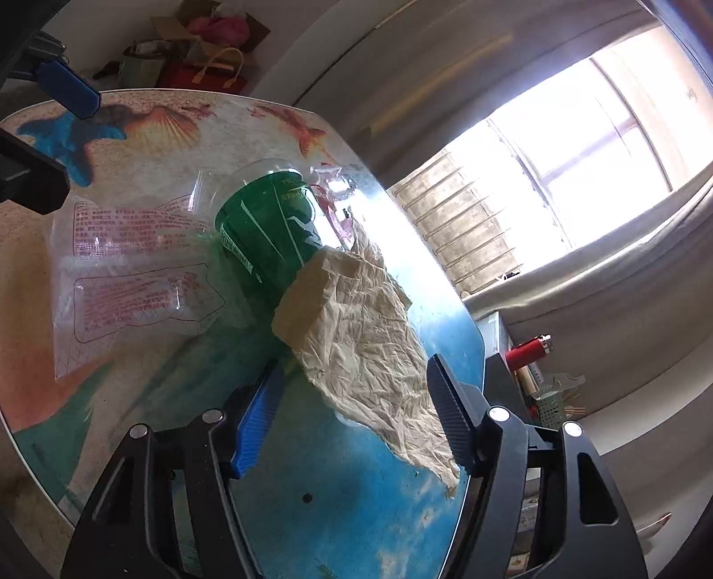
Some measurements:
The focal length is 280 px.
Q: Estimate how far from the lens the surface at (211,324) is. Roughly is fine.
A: approximately 16 centimeters
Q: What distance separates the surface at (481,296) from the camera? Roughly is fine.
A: approximately 121 centimeters
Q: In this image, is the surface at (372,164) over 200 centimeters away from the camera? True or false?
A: false
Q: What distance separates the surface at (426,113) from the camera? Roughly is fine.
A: approximately 86 centimeters
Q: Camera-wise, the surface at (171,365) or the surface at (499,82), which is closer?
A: the surface at (171,365)
